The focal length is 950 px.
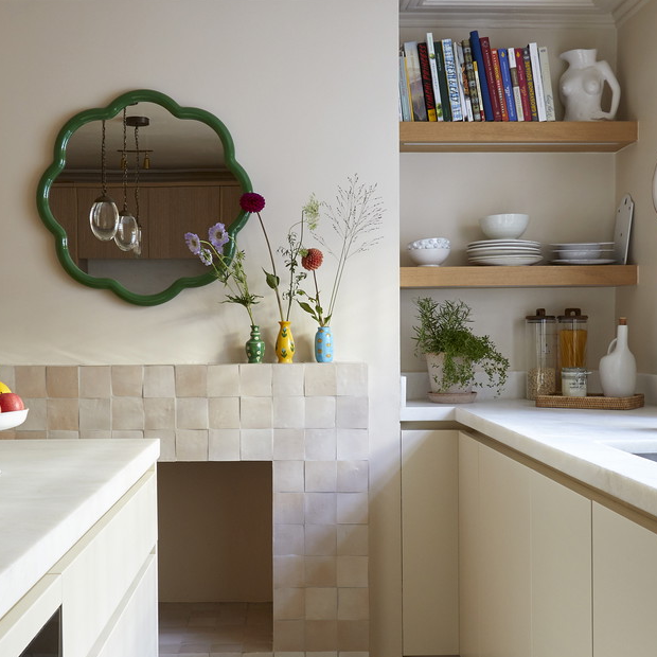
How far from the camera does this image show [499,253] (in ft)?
11.5

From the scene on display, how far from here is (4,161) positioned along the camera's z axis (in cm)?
318

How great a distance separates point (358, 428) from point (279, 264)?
0.61m

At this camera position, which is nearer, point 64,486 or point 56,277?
point 64,486

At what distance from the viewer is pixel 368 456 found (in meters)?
3.17

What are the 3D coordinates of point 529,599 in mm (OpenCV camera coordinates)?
(473, 638, 2224)

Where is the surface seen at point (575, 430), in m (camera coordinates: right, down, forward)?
(0.63, 0.26, 2.45)

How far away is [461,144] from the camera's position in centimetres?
347

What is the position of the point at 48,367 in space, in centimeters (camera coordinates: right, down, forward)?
(-92, 13, 310)

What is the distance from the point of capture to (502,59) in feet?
11.4

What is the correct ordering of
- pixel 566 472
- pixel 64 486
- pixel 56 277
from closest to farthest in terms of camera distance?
pixel 64 486, pixel 566 472, pixel 56 277

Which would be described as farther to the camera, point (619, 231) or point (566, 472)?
point (619, 231)

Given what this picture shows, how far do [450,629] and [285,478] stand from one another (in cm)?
77

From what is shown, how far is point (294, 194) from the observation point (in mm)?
3238

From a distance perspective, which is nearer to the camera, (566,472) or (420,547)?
(566,472)

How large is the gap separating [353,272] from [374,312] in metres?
0.15

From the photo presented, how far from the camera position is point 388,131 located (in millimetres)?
3255

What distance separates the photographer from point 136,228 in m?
3.09

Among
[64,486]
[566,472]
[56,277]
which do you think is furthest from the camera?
[56,277]

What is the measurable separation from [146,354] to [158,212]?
1.57 feet

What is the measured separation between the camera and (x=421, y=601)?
126 inches

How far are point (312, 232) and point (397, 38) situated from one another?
2.33 ft

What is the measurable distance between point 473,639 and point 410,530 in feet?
1.40
